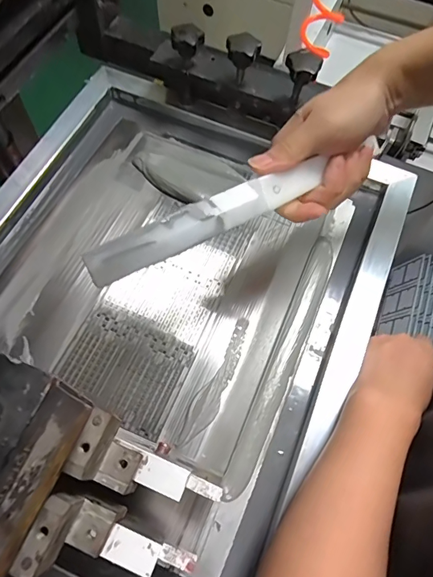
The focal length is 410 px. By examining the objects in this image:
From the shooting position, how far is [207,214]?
289mm

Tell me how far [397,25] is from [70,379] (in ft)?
3.789

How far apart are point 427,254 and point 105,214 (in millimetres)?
875

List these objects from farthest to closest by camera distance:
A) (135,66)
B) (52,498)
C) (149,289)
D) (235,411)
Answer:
(135,66), (149,289), (235,411), (52,498)

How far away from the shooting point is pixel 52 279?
42.4 cm

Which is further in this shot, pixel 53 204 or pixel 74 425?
pixel 53 204

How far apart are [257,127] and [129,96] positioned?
173 mm

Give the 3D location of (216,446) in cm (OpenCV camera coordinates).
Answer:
(0.0, 14.0, 36.3)

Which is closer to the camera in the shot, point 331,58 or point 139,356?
point 139,356

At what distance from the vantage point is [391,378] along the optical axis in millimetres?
349

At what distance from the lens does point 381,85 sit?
0.989 feet

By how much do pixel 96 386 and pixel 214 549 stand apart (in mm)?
170

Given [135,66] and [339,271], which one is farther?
[135,66]

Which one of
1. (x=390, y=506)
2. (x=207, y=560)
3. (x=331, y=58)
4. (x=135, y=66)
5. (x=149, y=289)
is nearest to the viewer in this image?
(x=390, y=506)

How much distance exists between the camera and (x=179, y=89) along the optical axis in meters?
0.524

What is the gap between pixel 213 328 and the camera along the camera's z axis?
0.410 meters

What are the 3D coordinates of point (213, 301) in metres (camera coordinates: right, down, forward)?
(-0.003, 0.014, 0.424)

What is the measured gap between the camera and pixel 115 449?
24.1 centimetres

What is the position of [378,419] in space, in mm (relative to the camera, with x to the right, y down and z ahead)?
(127, 103, 321)

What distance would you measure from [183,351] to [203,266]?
0.095m

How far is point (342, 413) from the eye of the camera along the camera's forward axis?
13.58 inches

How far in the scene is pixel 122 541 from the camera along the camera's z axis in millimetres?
240

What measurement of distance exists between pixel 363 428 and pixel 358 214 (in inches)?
10.14
